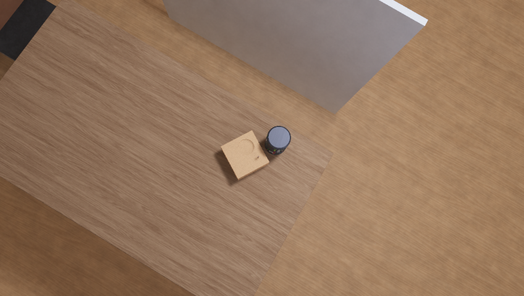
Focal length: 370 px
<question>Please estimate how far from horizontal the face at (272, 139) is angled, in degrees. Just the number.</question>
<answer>1</answer>
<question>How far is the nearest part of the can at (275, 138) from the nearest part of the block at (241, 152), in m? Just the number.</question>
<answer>0.016</answer>
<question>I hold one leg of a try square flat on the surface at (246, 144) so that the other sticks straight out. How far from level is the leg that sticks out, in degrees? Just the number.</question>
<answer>90</answer>
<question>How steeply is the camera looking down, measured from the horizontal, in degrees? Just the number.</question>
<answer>81</answer>
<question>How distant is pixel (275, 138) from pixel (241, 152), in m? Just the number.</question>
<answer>0.118</answer>
